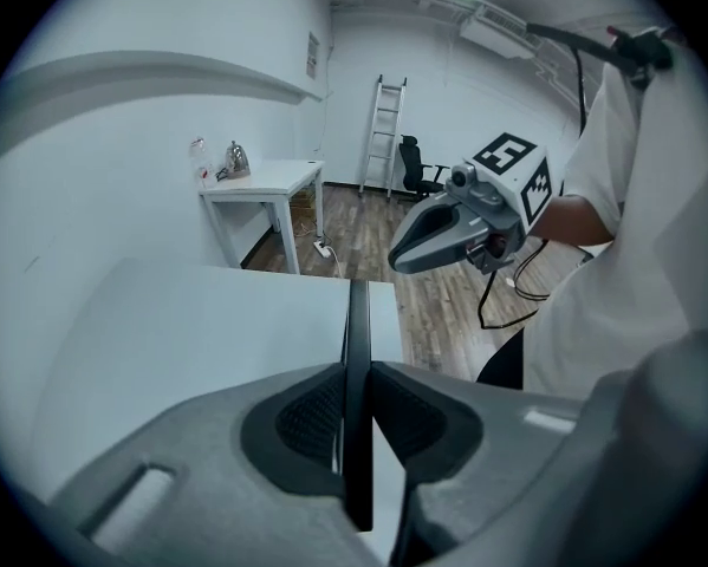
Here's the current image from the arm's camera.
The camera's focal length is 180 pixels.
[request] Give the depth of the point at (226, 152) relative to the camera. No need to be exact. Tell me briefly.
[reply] I'd estimate 82 cm.
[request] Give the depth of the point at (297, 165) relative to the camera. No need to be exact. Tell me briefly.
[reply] I'd estimate 114 cm.
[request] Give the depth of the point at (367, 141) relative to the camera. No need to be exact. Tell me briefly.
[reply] I'd estimate 256 cm.
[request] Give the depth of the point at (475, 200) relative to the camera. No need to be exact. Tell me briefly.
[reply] I'd estimate 14 cm.
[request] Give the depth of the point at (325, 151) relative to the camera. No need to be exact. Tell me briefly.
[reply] I'd estimate 271 cm.
